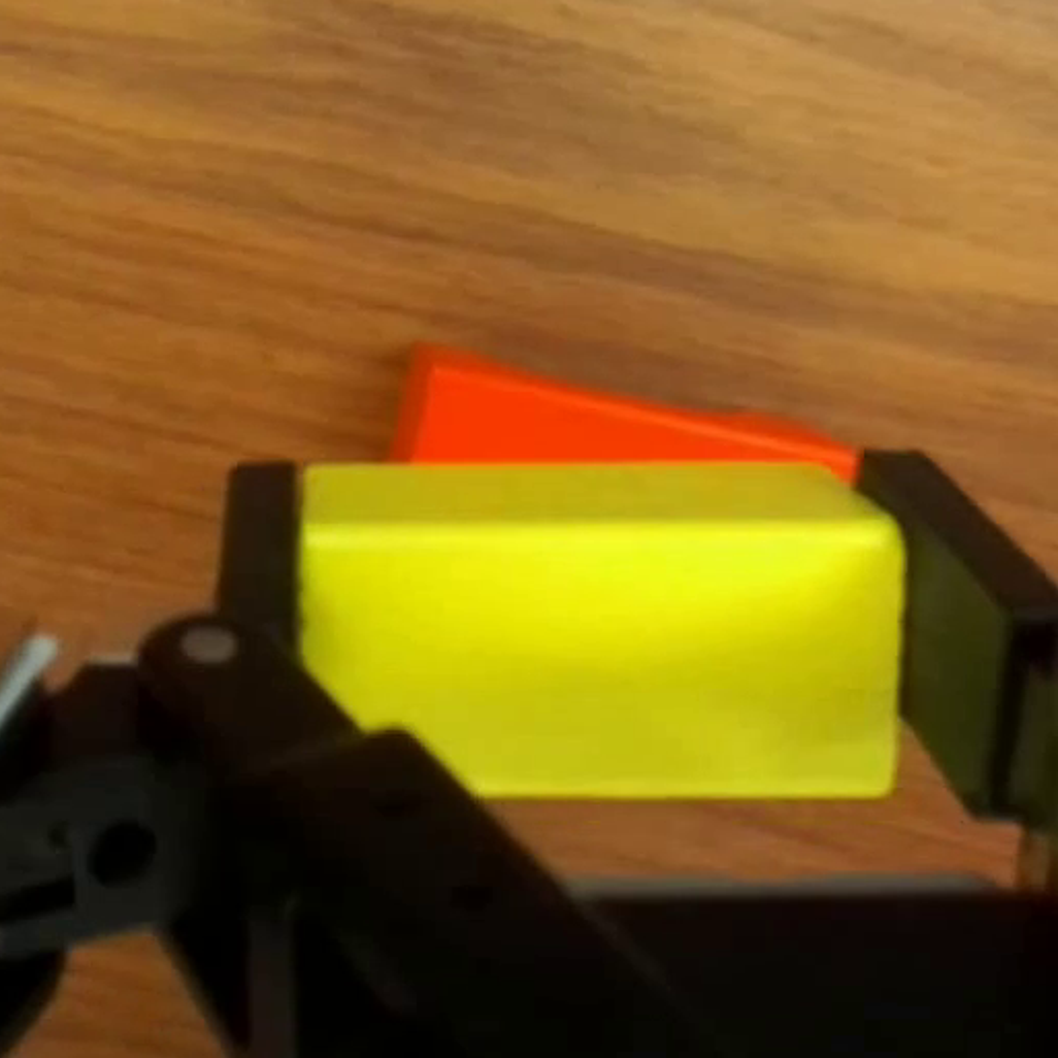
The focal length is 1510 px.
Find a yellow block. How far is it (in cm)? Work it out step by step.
Location: (607, 619)
Edge pixels: (601, 467), (601, 795)
Size in the image = 795 − 467 = 328 px
Physical size ≈ 3.3 cm
Distance from the camera = focal length × physical size / size in the image = 1510 × 3.3 / 328 = 15.2 cm
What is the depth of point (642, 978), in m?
0.08
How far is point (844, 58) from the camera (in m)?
0.23
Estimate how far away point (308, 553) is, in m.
0.15
